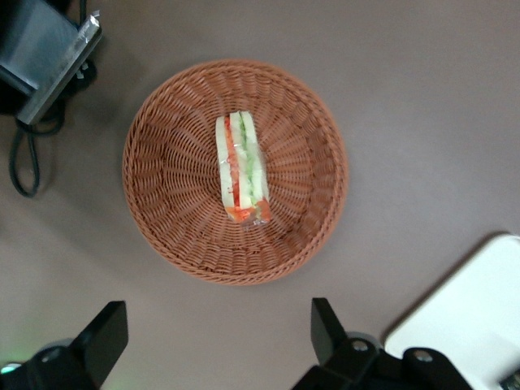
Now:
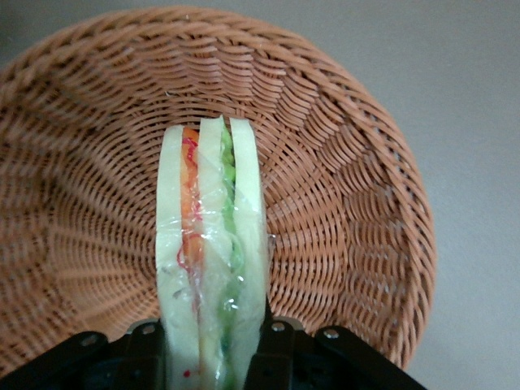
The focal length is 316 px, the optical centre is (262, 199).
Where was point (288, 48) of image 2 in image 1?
[269, 71]
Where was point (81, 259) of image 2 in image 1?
[180, 183]
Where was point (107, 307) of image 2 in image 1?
[194, 207]
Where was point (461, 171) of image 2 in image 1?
[368, 120]
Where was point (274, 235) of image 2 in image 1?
[274, 160]
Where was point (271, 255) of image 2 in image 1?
[273, 169]
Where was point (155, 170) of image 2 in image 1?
[214, 133]
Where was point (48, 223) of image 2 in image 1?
[163, 166]
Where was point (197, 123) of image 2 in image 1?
[231, 110]
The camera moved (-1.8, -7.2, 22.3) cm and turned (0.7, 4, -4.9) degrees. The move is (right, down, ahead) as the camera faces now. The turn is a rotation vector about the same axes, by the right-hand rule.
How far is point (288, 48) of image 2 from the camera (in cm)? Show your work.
In image 1: (269, 71)
Lens distortion: small
Corrected for the turn = (269, 71) rotated by (-0.7, -4, 4.9) degrees = (258, 76)
Shift in x = 258 − 288 = -30 px
Pixels from centre = 258 − 262 = -4 px
Depth = (focal length × move right − pixels from centre × move ahead) / shift = (316 × (-1.8) − (-4) × 22.3) / (-30) = (-568.8 − (-89.2)) / (-30) = -479.6 / (-30) = 16.0 cm
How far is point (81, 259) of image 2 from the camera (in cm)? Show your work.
In image 1: (180, 183)
Lens distortion: small
Corrected for the turn = (180, 183) rotated by (-0.7, -4, 4.9) degrees = (158, 179)
Shift in y = 179 − 259 = -80 px
Pixels from centre = 179 − 199 = -20 px
Depth = (focal length × move down − pixels from centre × move ahead) / shift = (316 × (-7.2) − (-20) × 22.3) / (-80) = (-2275.2 − (-446)) / (-80) = -1829.2 / (-80) = 22.9 cm
